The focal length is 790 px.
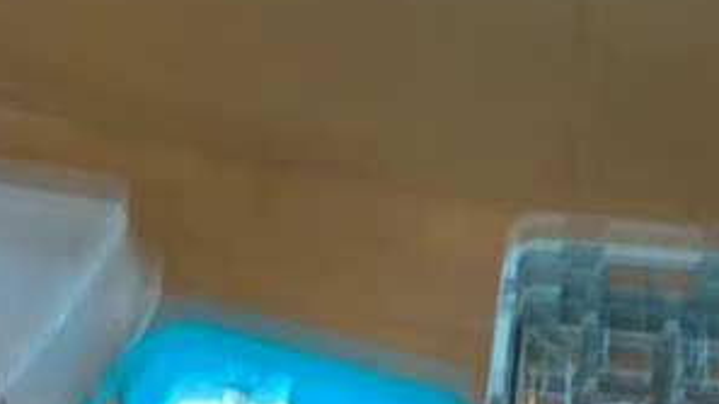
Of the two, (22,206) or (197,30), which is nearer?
(22,206)

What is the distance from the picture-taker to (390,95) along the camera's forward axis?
2.377ft

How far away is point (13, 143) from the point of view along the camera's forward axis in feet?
3.098

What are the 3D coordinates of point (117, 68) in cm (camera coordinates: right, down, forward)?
(-26.6, -14.7, 85.6)

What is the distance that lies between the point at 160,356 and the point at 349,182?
0.835 feet

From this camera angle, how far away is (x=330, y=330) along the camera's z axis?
2.207 ft

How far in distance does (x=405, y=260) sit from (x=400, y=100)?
0.481ft

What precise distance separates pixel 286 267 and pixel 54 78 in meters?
0.396

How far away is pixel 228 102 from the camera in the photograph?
820mm

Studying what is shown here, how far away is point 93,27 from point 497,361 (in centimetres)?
56.5

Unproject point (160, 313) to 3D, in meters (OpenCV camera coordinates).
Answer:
(-0.176, 0.097, 0.712)

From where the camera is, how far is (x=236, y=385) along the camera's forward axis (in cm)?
64.1

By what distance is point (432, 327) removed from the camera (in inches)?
26.00

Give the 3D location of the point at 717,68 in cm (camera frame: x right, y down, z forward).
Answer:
(27.3, -10.1, 58.5)

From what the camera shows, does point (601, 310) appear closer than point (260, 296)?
Yes

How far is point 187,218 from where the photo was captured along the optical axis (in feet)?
2.627

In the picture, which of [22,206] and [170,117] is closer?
[22,206]

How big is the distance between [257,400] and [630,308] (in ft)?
0.952

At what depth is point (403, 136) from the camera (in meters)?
0.755

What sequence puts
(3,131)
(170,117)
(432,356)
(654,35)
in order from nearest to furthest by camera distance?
(654,35) → (432,356) → (170,117) → (3,131)

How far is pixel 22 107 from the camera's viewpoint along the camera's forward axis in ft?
3.210

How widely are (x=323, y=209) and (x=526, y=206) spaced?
0.647 ft

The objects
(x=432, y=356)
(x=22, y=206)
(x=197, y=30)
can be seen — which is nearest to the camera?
(x=432, y=356)
